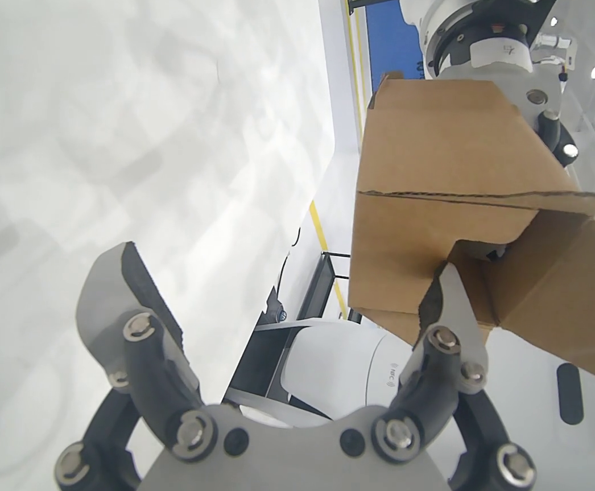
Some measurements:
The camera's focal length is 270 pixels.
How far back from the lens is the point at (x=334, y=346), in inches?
20.6 in
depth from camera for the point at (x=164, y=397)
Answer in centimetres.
6.5 cm
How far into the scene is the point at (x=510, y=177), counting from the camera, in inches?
3.7 in
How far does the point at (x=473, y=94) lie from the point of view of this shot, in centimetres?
14.0 cm
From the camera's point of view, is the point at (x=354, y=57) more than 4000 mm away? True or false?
False
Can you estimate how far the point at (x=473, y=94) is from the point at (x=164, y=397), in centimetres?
18.9 cm
